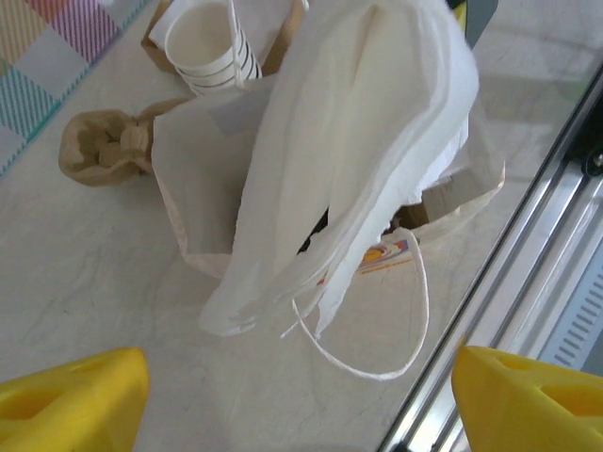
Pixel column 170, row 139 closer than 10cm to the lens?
no
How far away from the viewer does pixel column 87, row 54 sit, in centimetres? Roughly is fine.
66cm
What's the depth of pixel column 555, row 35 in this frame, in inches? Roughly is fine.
21in
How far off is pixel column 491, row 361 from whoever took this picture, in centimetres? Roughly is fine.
8cm
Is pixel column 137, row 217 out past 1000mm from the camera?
no
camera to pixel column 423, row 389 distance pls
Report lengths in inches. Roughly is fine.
17in
